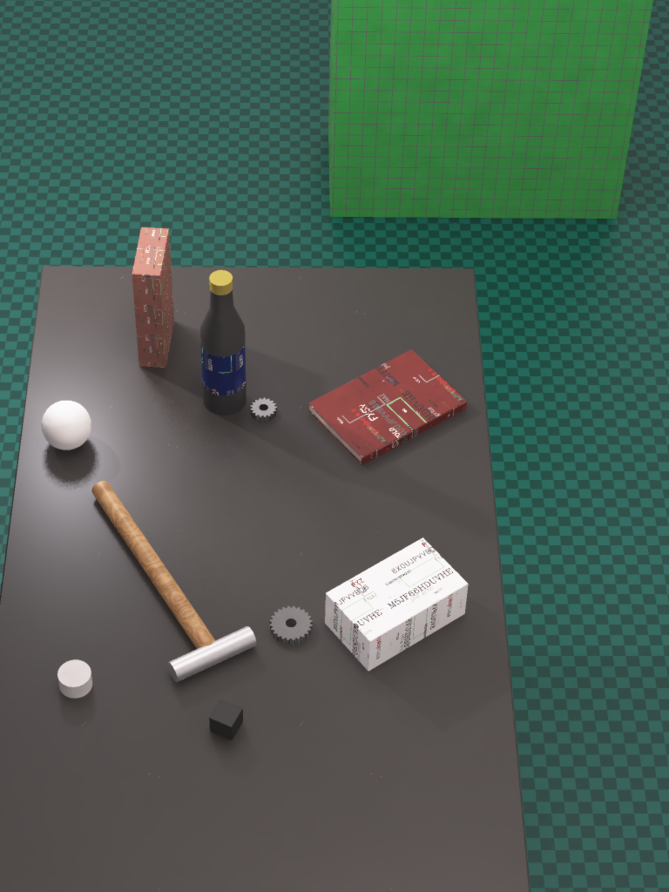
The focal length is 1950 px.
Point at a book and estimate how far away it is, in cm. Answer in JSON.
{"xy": [387, 406], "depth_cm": 269.2}
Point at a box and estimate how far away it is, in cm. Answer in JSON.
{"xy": [153, 297], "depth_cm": 265.3}
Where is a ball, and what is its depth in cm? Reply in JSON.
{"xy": [66, 425], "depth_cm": 259.8}
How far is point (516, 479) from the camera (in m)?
3.543
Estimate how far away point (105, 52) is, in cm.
437.2
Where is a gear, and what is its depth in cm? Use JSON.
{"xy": [293, 631], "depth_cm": 243.6}
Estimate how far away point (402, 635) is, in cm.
240.4
